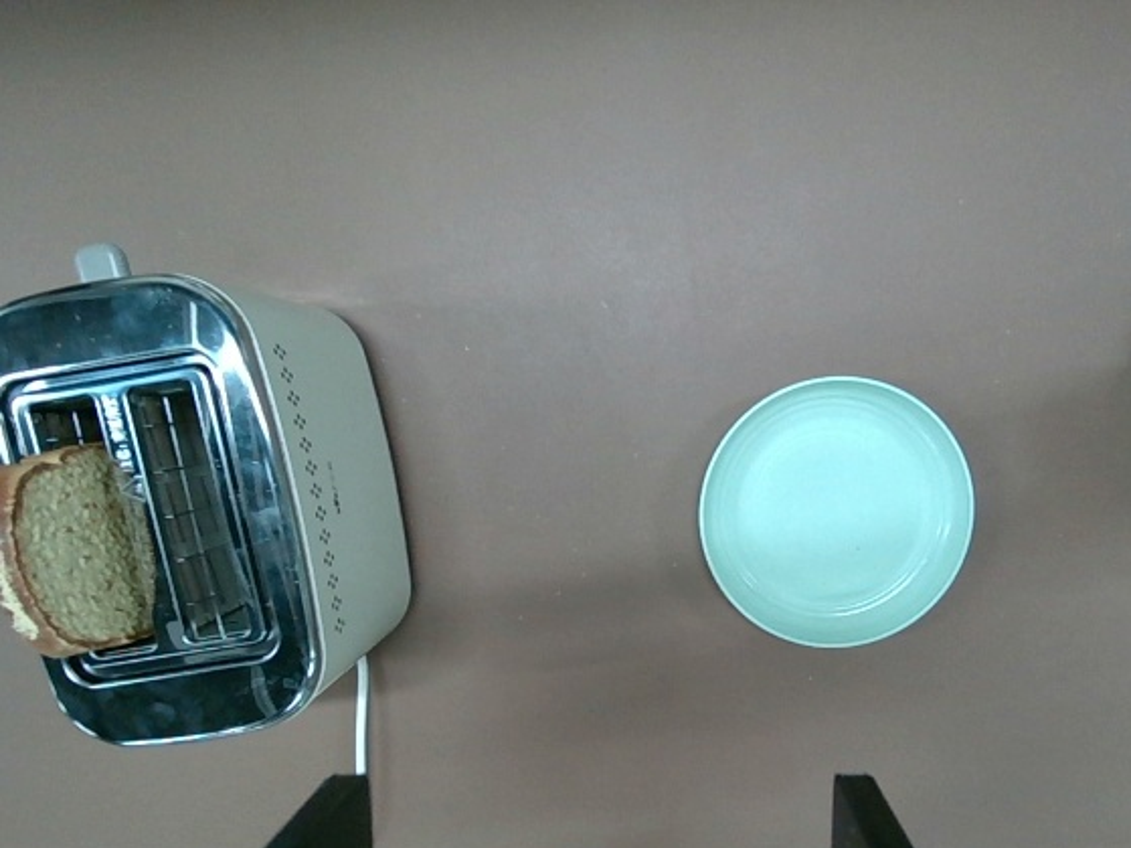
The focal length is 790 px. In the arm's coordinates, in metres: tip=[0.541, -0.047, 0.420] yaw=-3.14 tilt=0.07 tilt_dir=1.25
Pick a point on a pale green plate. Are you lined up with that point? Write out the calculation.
Pale green plate: pixel (838, 496)
Where the gripper would land: (654, 487)
Gap right in the picture ≈ 0.137 m
Gap up in the picture ≈ -0.008 m
Picture right, in the arm's axes = (cos(yaw), sin(yaw)) = (cos(-3.14), sin(-3.14)) = (-1.000, -0.002)
Picture up, in the arm's axes = (-sin(yaw), cos(yaw)) = (0.002, -1.000)
Move = gap right * picture right + gap up * picture up = 0.137 * (-1.000, -0.002) + (-0.008) * (0.002, -1.000) = (-0.137, 0.008) m
New position = tip + move = (0.541, -0.047) + (-0.137, 0.008) = (0.404, -0.039) m
Distance to move = sqrt((-0.137)^2 + 0.008^2) = 0.137 m
Lined up (within 0.02 m)? 0.137 >= 0.02, so no
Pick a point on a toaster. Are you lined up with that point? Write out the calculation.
Toaster: pixel (227, 399)
Where the gripper would land: (654, 487)
Gap right in the picture ≈ -0.215 m
Gap up in the picture ≈ 0.076 m
Picture right, in the arm's axes = (cos(yaw), sin(yaw)) = (cos(-3.14), sin(-3.14)) = (-1.000, -0.002)
Picture up, in the arm's axes = (-sin(yaw), cos(yaw)) = (0.002, -1.000)
Move = gap right * picture right + gap up * picture up = -0.215 * (-1.000, -0.002) + 0.076 * (0.002, -1.000) = (0.215, -0.076) m
New position = tip + move = (0.541, -0.047) + (0.215, -0.076) = (0.756, -0.123) m
Distance to move = sqrt(0.215^2 + (-0.076)^2) = 0.228 m
Lined up (within 0.02 m)? 0.228 >= 0.02, so no
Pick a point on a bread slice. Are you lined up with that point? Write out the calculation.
Bread slice: pixel (77, 567)
Where the gripper would land: (654, 487)
Gap right in the picture ≈ -0.288 m
Gap up in the picture ≈ -0.007 m
Picture right, in the arm's axes = (cos(yaw), sin(yaw)) = (cos(-3.14), sin(-3.14)) = (-1.000, -0.002)
Picture up, in the arm's axes = (-sin(yaw), cos(yaw)) = (0.002, -1.000)
Move = gap right * picture right + gap up * picture up = -0.288 * (-1.000, -0.002) + (-0.007) * (0.002, -1.000) = (0.288, 0.008) m
New position = tip + move = (0.541, -0.047) + (0.288, 0.008) = (0.829, -0.039) m
Distance to move = sqrt(0.288^2 + 0.008^2) = 0.288 m
Lined up (within 0.02 m)? 0.288 >= 0.02, so no
